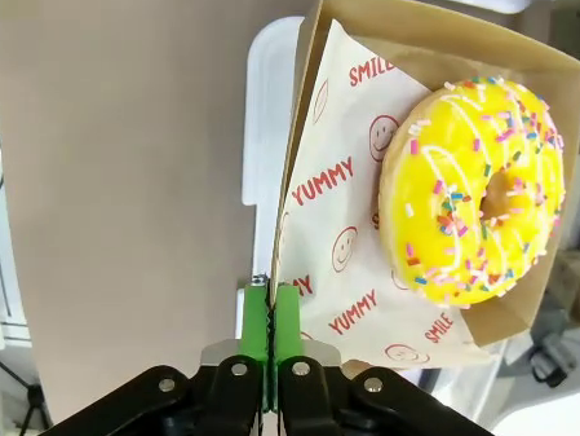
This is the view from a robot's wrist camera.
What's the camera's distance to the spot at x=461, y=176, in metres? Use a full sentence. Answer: The camera is separated from the spot at x=461, y=176 by 0.153 metres.
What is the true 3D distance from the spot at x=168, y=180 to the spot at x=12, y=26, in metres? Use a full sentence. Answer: The direct distance between the spot at x=168, y=180 and the spot at x=12, y=26 works out to 0.223 metres.
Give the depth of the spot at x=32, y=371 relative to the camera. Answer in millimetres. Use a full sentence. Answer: The spot at x=32, y=371 is at a depth of 1589 millimetres.
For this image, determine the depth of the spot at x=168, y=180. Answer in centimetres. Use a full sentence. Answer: The camera sees the spot at x=168, y=180 at a depth of 45.5 centimetres.
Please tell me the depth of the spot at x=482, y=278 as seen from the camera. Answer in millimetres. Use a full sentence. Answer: The spot at x=482, y=278 appears at a camera distance of 171 millimetres.
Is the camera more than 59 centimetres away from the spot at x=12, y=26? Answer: No
